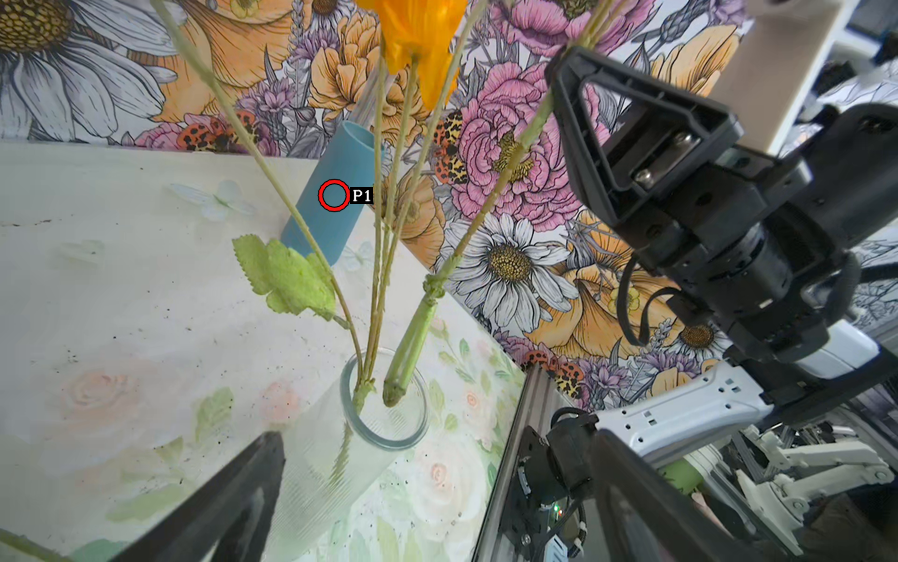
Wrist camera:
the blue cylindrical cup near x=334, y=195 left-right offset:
144 millimeters to the left
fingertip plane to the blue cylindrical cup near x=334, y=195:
399 millimeters
